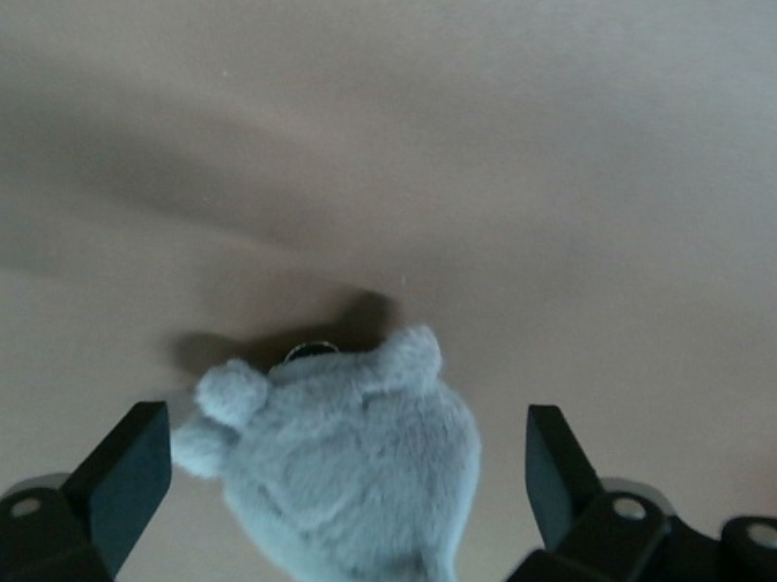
The small grey plush toy: nearer than 7.7 cm to the end effector's fingertips? Reply YES or NO.
YES
